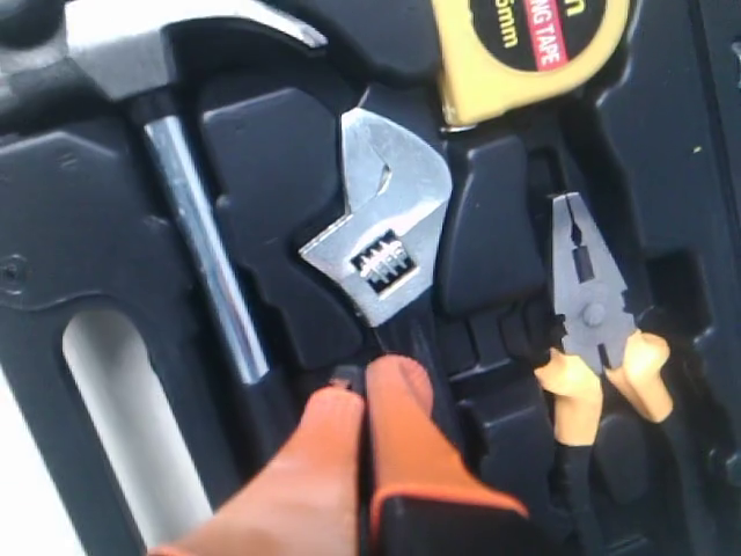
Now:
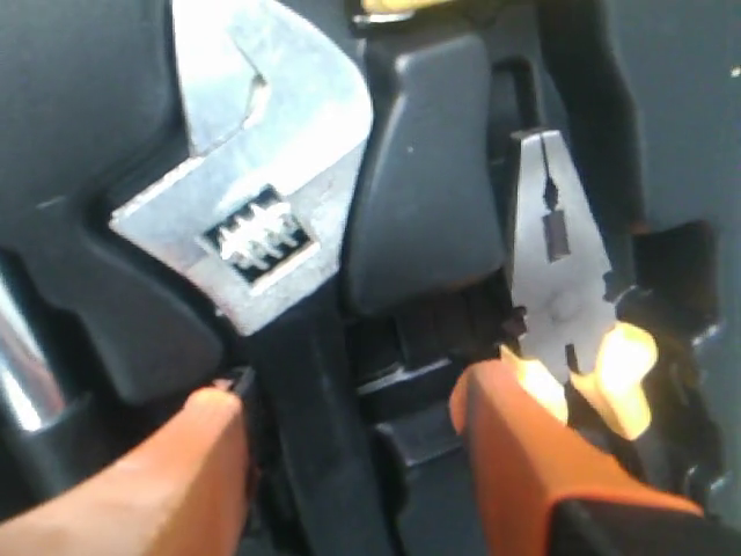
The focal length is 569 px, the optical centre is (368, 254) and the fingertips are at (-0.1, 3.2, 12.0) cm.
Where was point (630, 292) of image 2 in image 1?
[650, 310]
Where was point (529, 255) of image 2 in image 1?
[565, 278]
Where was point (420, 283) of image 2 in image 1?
[487, 294]
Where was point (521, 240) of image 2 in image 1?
[558, 267]
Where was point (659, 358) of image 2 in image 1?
[671, 356]
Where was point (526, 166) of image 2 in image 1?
[557, 216]
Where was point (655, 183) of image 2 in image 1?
[646, 219]
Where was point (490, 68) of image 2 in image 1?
[526, 154]
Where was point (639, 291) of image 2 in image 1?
[656, 309]
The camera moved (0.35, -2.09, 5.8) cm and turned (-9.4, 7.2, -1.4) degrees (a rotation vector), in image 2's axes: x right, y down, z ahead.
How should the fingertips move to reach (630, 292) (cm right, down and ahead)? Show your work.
In image 1: (650, 310)
Lens distortion: small
Without the rotation = (650, 310) rotated by (9.4, -7.2, 1.4) degrees = (565, 221)
Shift in y = 221 − 292 = -71 px
Pixels from centre = 221 − 254 = -33 px
Depth = (focal length × move down − pixels from centre × move ahead) / shift = (569 × (-2.09) − (-33) × 5.8) / (-71) = (-1189.21 − (-191.4)) / (-71) = -997.81 / (-71) = 14.1 cm
Right of the camera = (x − centre x) × depth / focal length = (630 − 368) × 14.1 / 569 = 6.5 cm
Down from the camera = (y − centre y) × depth / focal length = (292 − 254) × 14.1 / 569 = 0.9 cm
From the fingertips = (right, down, depth) − fingertips = (6.5, 0.9, 14.1) − (-0.1, 3.2, 12.0) = (6.6, -2.3, 2.1) cm
Between the fingers? no
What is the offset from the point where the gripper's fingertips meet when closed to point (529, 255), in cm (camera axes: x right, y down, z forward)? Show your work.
In image 1: (565, 278)
Lens distortion: small
Without the rotation = (565, 278) rotated by (9.4, -7.2, 1.4) degrees = (489, 189)
Shift in y = 189 − 255 = -66 px
Pixels from centre = 189 − 254 = -65 px
Depth = (focal length × move down − pixels from centre × move ahead) / shift = (569 × (-2.09) − (-65) × 5.8) / (-66) = (-1189.21 − (-377)) / (-66) = -812.21 / (-66) = 12.3 cm
Right of the camera = (x − centre x) × depth / focal length = (529 − 368) × 12.3 / 569 = 3.5 cm
Down from the camera = (y − centre y) × depth / focal length = (255 − 254) × 12.3 / 569 = 0.0 cm
From the fingertips = (right, down, depth) − fingertips = (3.5, 0.0, 12.3) − (-0.1, 3.2, 12.0) = (3.6, -3.2, 0.3) cm
Between the fingers? no
